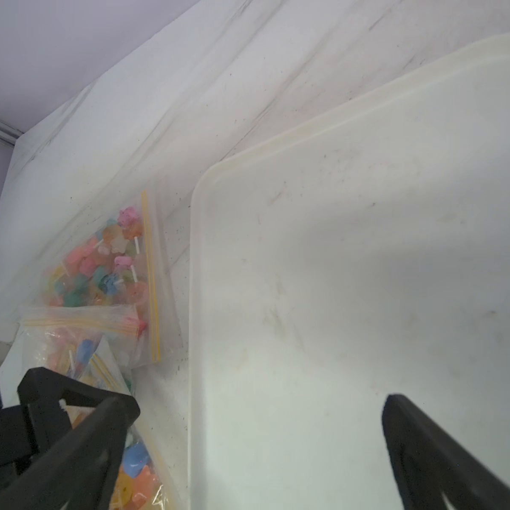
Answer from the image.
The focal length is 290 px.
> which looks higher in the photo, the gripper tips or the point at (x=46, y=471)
The gripper tips
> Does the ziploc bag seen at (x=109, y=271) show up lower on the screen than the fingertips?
No
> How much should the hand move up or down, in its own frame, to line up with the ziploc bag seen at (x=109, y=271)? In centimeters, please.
7.3cm down
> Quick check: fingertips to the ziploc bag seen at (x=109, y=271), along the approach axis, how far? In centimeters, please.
20.7cm
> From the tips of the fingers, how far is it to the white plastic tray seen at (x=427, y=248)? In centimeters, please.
14.5cm
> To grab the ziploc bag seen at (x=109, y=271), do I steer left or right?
Left
